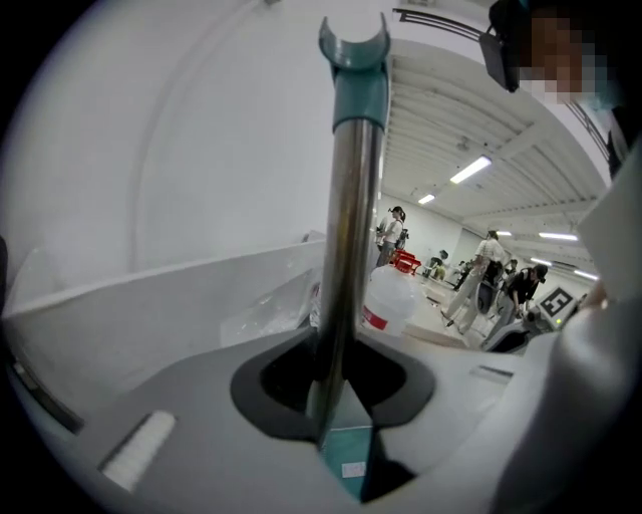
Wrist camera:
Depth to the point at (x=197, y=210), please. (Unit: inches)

The camera is 11.8 inches from the point at (x=197, y=210).

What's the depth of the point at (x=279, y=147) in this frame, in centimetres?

Close to 46.4 centimetres.

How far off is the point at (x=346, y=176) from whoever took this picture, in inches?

The point at (x=346, y=176) sits about 2.4 inches away.

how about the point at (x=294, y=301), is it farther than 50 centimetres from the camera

yes

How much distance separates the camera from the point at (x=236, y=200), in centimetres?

40.1 centimetres.

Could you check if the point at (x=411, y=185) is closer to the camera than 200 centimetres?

no

